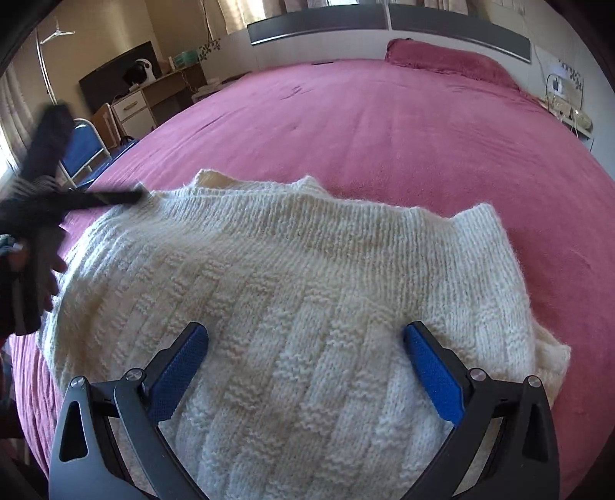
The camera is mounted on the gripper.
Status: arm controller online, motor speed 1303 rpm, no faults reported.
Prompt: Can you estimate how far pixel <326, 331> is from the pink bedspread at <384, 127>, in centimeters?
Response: 32.5 centimetres.

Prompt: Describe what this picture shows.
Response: A gripper with blue-padded fingers is held over a cream knitted garment on a bed with a pink cover, with a desk and a blue chair in the background.

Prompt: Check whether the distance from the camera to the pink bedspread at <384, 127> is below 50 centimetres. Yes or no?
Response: Yes.

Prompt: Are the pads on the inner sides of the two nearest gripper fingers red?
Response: No, those pads are blue.

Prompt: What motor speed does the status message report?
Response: The reported motor speed is 1303 rpm.

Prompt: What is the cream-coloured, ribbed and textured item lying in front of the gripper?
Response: A knitted sweater

